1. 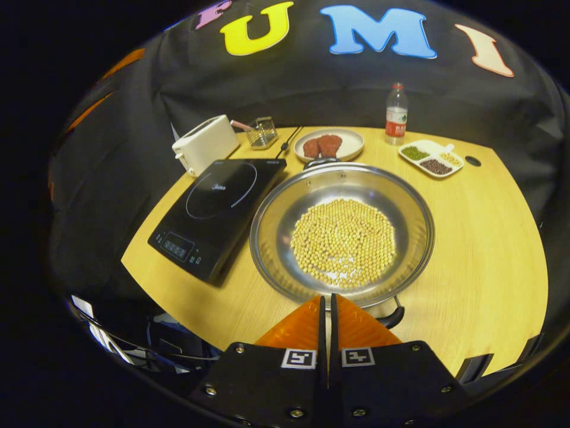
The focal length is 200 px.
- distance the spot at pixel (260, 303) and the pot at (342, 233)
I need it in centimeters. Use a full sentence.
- Between the spot at pixel (260, 303) and the pot at (342, 233), the distance is 19.2 centimetres.
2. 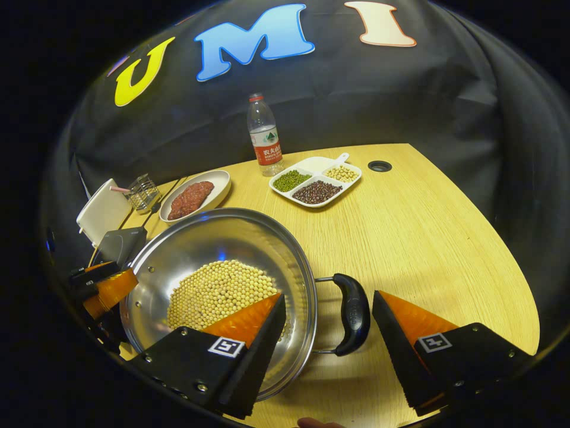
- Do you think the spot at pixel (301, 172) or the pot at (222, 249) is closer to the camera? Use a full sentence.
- Between the spot at pixel (301, 172) and the pot at (222, 249), the lens is nearest to the pot at (222, 249).
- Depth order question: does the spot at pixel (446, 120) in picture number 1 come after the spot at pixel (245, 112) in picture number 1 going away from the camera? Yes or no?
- no
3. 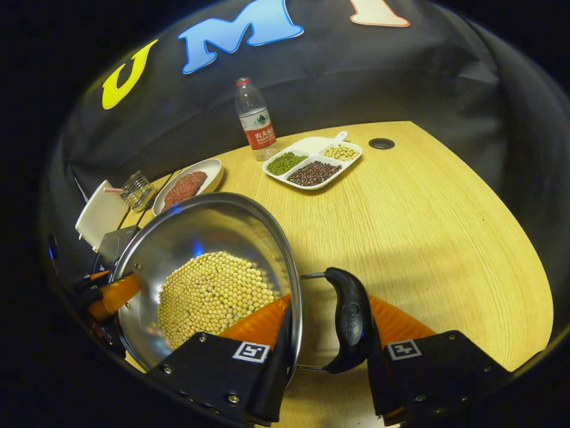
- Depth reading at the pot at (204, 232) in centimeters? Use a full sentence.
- The range from the camera to the pot at (204, 232) is 22.4 centimetres.
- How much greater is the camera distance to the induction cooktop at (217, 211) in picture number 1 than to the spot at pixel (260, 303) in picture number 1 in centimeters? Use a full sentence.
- The depth gap between the spot at pixel (260, 303) in picture number 1 and the farther induction cooktop at (217, 211) in picture number 1 is 10.3 centimetres.
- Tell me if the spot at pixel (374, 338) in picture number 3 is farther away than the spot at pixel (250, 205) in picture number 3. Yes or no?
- no
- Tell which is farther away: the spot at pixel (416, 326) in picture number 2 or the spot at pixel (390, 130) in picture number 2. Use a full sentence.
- Of the spot at pixel (416, 326) in picture number 2 and the spot at pixel (390, 130) in picture number 2, the more distant from the viewpoint is the spot at pixel (390, 130) in picture number 2.
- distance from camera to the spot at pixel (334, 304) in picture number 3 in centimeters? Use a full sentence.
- The spot at pixel (334, 304) in picture number 3 appears at a camera distance of 15.6 centimetres.
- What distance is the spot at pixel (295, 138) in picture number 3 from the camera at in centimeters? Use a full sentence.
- The spot at pixel (295, 138) in picture number 3 appears at a camera distance of 46.5 centimetres.
